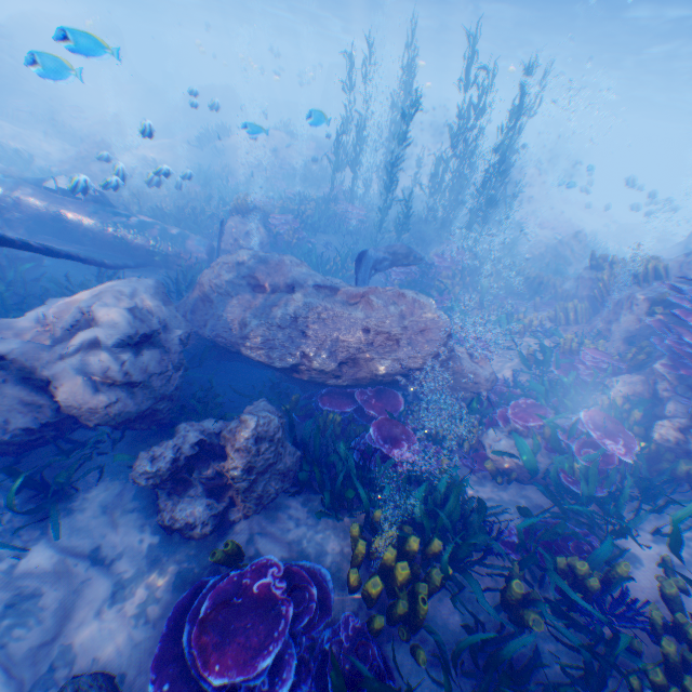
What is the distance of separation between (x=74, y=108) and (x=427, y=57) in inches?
1486

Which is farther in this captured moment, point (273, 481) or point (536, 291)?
point (536, 291)

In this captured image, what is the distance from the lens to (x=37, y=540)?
472cm

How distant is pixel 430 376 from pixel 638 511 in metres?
3.79

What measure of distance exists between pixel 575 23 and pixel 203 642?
35.4 metres

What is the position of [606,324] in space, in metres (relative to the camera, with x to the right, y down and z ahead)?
(6.72, -0.55, 8.95)

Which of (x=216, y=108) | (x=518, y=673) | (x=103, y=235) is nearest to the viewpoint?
(x=518, y=673)

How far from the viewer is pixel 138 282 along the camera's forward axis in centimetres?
605

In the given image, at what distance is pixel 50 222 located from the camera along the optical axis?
10.3 m

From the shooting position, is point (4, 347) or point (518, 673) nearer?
point (518, 673)

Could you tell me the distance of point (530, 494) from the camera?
574 centimetres

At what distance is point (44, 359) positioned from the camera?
471cm

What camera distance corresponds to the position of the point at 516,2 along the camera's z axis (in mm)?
21641

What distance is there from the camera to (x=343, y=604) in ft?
13.7

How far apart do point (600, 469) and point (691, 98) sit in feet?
173

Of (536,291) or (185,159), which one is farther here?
(185,159)

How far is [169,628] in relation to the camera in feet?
12.1

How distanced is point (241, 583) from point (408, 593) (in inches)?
76.4

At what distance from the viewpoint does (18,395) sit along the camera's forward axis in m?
4.80

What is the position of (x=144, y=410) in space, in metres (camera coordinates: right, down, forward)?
(-3.07, 0.98, 5.27)

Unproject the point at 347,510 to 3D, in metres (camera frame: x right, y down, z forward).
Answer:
(0.02, 2.46, 5.16)

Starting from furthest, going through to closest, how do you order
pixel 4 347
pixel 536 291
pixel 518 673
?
pixel 536 291
pixel 4 347
pixel 518 673

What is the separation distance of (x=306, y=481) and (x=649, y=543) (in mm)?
4767
